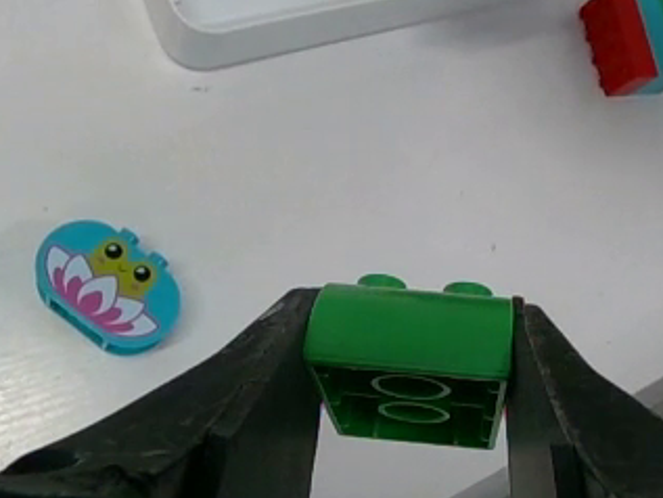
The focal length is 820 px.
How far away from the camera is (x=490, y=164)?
46.5 cm

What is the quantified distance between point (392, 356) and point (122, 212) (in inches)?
11.54

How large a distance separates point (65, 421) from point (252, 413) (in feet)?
0.98

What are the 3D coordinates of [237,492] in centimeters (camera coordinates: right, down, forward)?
(-1.0, 2.6, 9.2)

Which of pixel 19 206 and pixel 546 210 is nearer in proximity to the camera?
pixel 19 206

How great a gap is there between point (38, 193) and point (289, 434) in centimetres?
30.1

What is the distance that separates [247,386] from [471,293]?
53 mm

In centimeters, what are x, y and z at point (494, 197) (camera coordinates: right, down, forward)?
(9.3, -2.9, 46.1)

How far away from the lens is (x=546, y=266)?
1.511 ft

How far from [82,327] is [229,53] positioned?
150 mm

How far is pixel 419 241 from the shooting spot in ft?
1.44

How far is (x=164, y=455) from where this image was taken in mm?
78

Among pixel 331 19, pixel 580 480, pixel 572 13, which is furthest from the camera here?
pixel 572 13

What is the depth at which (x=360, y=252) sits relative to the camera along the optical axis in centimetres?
42.9

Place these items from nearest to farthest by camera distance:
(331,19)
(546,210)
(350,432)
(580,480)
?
(580,480) < (350,432) < (331,19) < (546,210)

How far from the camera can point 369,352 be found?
0.417 ft

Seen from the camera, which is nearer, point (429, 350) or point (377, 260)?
point (429, 350)

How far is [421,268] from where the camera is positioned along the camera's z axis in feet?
1.43

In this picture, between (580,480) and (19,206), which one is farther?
(19,206)

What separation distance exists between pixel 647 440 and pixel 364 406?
7.7 centimetres

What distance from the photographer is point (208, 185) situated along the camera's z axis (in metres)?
0.41

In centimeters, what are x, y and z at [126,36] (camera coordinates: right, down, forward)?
(-10.0, -10.5, 41.8)

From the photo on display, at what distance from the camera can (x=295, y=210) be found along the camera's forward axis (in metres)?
0.42
